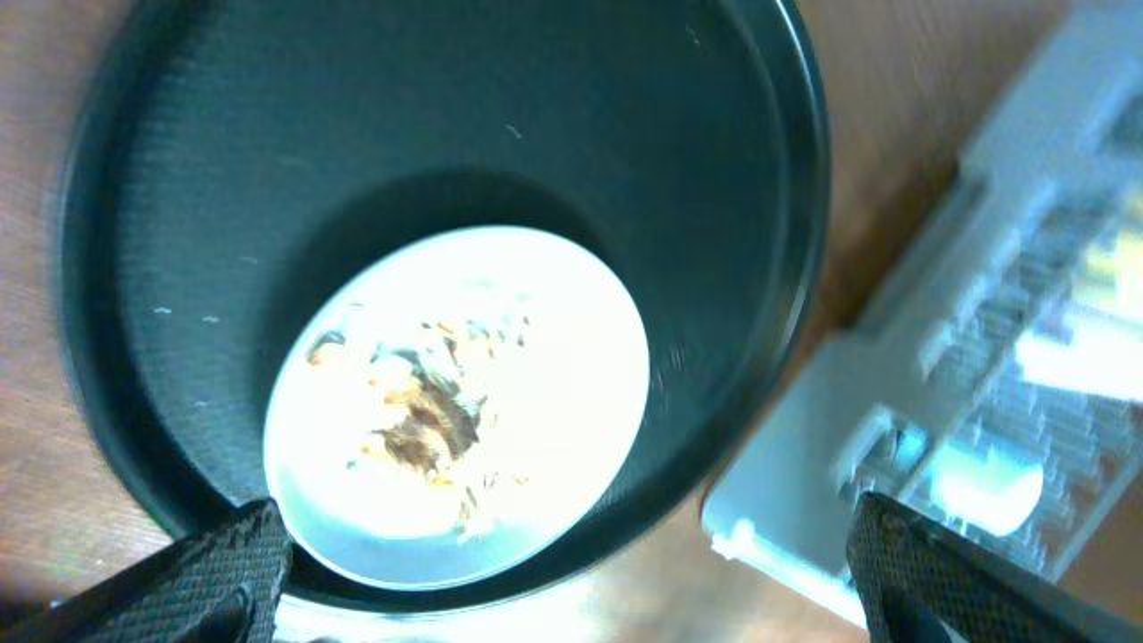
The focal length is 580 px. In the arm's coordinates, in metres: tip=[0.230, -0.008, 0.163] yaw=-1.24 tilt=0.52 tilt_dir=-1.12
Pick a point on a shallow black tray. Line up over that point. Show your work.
Shallow black tray: at (311, 133)
Going straight down, the gripper lands at: (356, 258)
Error right in the image ~ -0.011 m
Error up in the image ~ 0.049 m
Image right, in the arm's axes = (cos(yaw), sin(yaw)) = (cos(-1.24), sin(-1.24)) = (0.325, -0.946)
Image up, in the arm's axes = (-sin(yaw), cos(yaw)) = (0.946, 0.325)
Move = error right * image right + error up * image up = -0.011 * (0.325, -0.946) + 0.049 * (0.946, 0.325) = (0.043, 0.026) m
Goal = tip + move = (0.230, -0.008) + (0.043, 0.026) = (0.273, 0.018) m
Length of the move = sqrt(0.043**2 + 0.026**2) = 0.050 m
Lined up before the move (within 0.02 m)? 0.050 >= 0.02, so no
